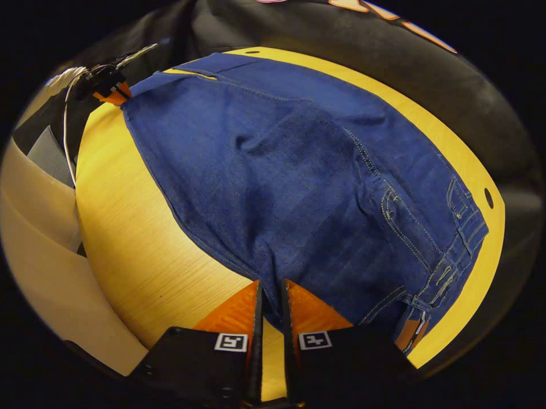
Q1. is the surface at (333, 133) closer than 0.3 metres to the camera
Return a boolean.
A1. True

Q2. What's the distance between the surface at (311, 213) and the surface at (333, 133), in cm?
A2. About 12.0 centimetres, straight-line.

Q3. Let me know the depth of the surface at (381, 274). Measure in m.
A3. It's 0.146 metres away.

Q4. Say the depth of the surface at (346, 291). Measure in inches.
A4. The surface at (346, 291) sits about 5.6 inches away.

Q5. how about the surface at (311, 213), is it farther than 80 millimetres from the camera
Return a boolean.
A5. True

